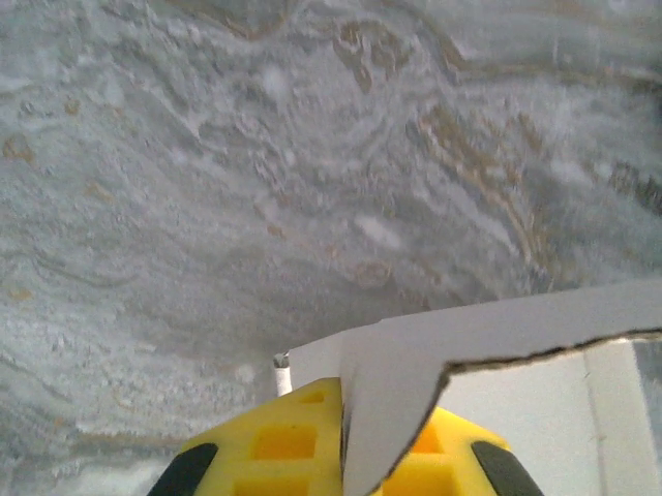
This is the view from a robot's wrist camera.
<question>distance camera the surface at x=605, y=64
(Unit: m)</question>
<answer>about 0.312m</answer>
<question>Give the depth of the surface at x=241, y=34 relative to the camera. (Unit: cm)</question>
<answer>about 24.2cm</answer>
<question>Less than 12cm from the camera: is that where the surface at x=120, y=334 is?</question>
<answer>no</answer>
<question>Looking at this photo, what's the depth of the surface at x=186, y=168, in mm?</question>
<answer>about 228mm</answer>
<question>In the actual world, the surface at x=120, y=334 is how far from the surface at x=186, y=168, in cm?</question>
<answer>about 9.6cm</answer>
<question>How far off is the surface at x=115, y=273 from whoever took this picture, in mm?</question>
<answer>about 214mm</answer>
